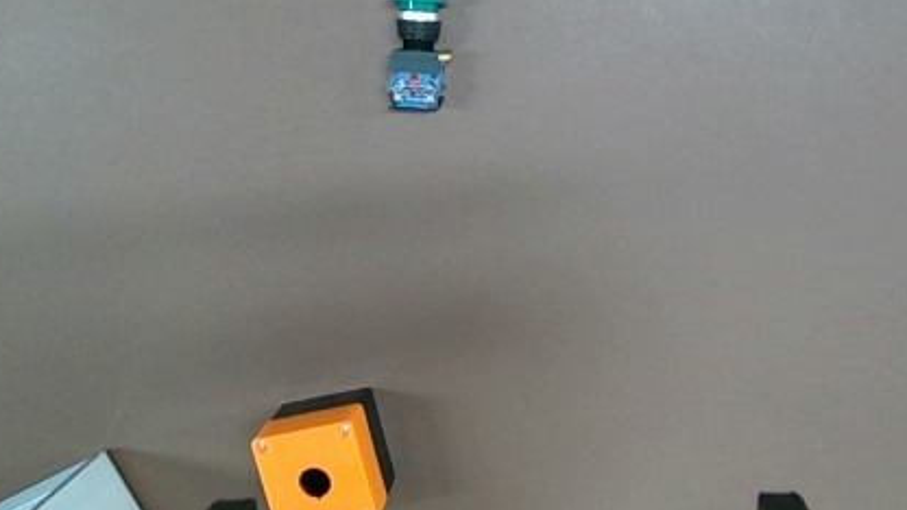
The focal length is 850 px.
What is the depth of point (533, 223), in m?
0.613
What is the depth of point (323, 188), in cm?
60.8
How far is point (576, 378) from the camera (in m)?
0.633
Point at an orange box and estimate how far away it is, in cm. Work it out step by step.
Pixel: (325, 467)
Edge pixels: (263, 481), (386, 450)
Apparent size = √((386 − 263)² + (481 − 450)²) = 127 px
Real size ≈ 8.6 cm
Depth = focal length × real size / apparent size = 850 × 8.6 / 127 = 57.6 cm
